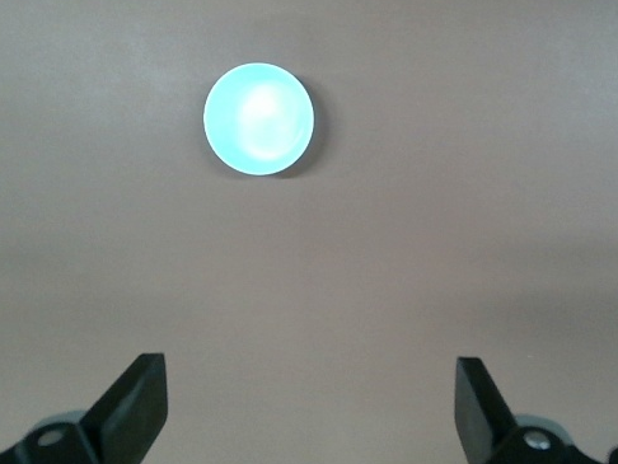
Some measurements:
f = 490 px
Q1. The light blue bowl at 258,111 within 17 centimeters of the fingers' ends? (Y/N)
A1. N

